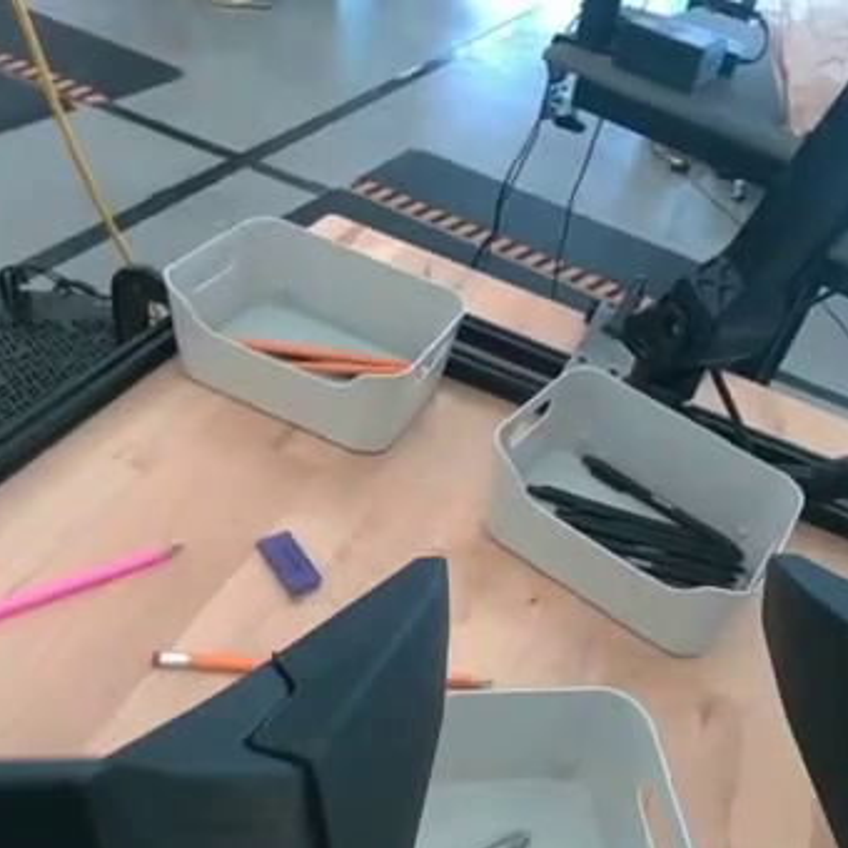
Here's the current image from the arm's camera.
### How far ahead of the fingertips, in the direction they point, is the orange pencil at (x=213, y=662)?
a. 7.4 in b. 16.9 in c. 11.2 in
c

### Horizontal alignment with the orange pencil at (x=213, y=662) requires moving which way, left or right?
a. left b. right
a

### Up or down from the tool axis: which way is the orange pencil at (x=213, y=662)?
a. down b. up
a

